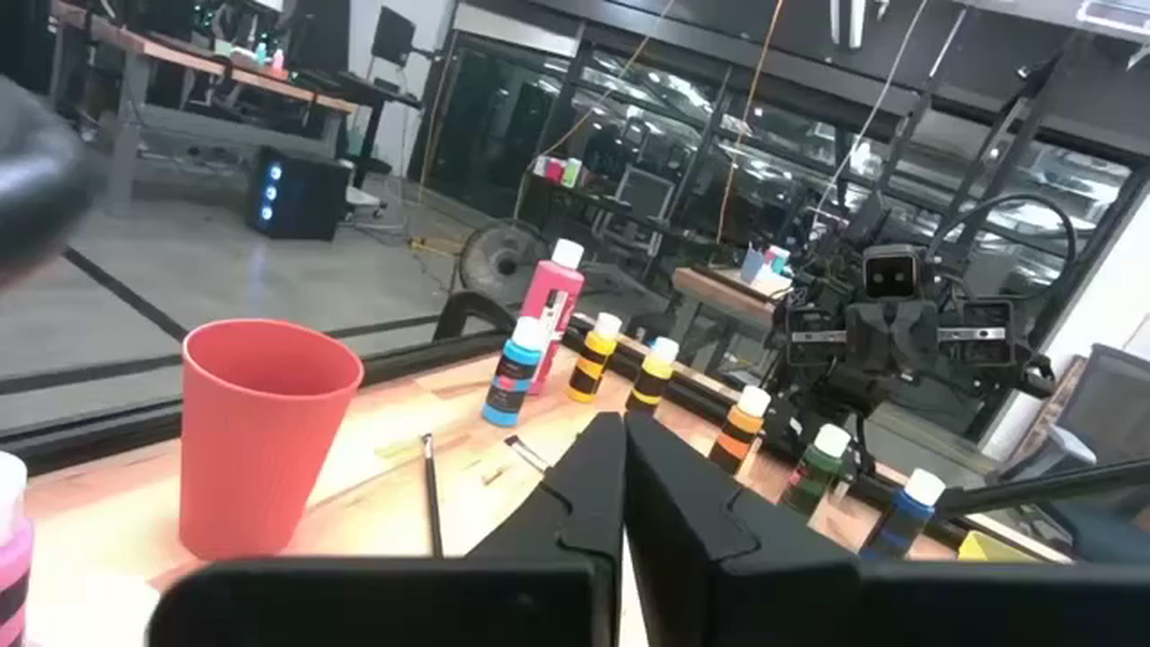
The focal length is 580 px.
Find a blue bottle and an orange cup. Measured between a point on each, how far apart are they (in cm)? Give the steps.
Blue bottle: pixel (525, 347), depth ≈ 51.4 cm
Orange cup: pixel (274, 376), depth ≈ 29.8 cm
Gap in the image plane ≈ 11.0 cm
Depth gap = 51.4 - 29.8 = 21.6 cm
Straight-line distance = √(gap in the image plane² + depth gap²) = √(11.0² + 21.6²) = 24.2 cm
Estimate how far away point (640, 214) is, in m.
4.663
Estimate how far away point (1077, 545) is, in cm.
190.3
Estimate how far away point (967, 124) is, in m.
4.133
